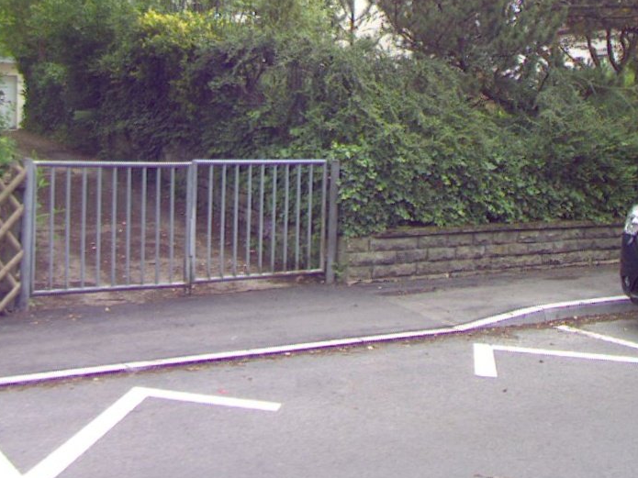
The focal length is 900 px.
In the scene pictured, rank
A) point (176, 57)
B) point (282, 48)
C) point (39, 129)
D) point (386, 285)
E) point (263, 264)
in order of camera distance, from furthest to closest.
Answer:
point (39, 129), point (176, 57), point (282, 48), point (263, 264), point (386, 285)

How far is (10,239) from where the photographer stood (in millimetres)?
6499

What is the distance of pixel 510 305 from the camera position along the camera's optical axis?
751 cm

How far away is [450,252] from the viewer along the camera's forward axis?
29.8 feet

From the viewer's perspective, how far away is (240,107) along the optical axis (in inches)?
402

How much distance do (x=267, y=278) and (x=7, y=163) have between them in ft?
8.81

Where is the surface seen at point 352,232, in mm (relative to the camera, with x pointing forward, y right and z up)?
(8348, 279, 65)

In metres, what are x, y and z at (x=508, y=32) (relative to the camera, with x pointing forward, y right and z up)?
(9.91, 2.04, 2.16)

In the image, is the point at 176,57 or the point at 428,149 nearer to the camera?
the point at 428,149

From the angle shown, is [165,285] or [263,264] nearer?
[165,285]

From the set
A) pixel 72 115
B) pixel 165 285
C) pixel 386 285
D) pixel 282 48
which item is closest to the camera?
pixel 165 285

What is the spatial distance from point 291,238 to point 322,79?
1.56 meters

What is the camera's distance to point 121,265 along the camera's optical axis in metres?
7.24

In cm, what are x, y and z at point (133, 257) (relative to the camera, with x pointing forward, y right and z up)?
(875, -181, -18)

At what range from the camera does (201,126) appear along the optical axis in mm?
11166

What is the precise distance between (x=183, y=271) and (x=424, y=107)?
3115 mm

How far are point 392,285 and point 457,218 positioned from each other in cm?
117

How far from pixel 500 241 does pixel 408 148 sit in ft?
4.94

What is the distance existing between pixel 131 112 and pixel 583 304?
847cm

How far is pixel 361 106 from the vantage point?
8593 mm

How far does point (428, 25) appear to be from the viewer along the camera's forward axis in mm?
9704

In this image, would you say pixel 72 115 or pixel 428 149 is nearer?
pixel 428 149

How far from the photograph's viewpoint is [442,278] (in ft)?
28.8
